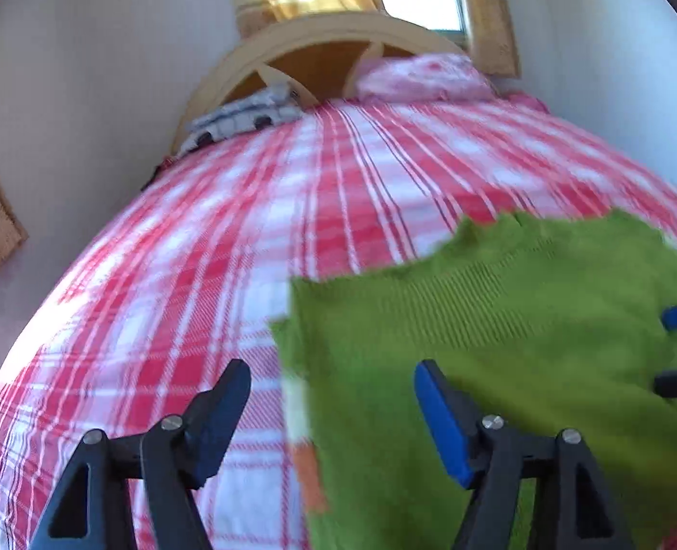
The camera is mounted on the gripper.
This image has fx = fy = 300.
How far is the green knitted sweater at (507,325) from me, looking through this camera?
157 millimetres
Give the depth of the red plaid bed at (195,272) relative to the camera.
295 millimetres
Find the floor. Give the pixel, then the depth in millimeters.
I can't find the floor in this picture.
